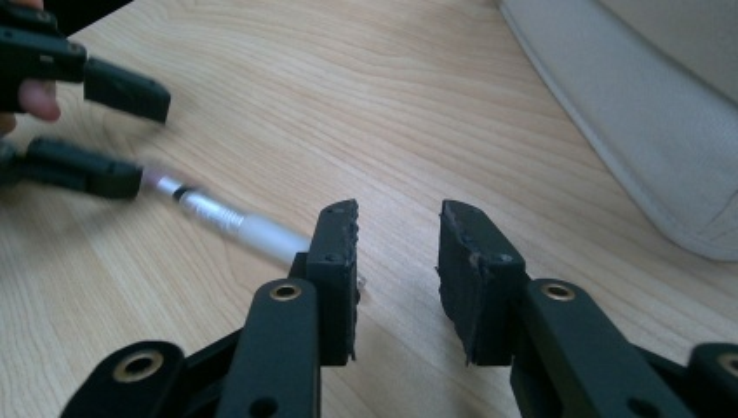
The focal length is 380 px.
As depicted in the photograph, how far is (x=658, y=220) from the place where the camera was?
0.117 meters

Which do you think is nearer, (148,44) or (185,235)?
(185,235)

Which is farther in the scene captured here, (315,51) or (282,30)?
(282,30)

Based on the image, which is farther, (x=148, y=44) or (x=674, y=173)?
(x=148, y=44)

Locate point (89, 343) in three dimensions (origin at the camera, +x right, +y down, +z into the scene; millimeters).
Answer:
(-103, 50, 139)

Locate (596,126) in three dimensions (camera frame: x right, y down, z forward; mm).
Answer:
(83, -30, 136)

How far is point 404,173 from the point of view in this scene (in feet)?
0.511

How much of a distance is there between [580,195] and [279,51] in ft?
0.644

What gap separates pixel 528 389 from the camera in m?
0.068

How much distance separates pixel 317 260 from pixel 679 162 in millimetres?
101

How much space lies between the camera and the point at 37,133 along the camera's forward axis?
9.70 inches

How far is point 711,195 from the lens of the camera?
97 millimetres

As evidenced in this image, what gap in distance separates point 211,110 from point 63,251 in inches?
3.98

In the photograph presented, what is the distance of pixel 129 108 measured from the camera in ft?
0.656

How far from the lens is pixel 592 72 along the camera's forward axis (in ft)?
0.418

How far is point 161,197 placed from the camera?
0.180 m

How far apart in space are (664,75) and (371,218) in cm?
9.7

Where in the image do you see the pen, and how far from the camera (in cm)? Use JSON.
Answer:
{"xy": [235, 227], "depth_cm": 15.6}
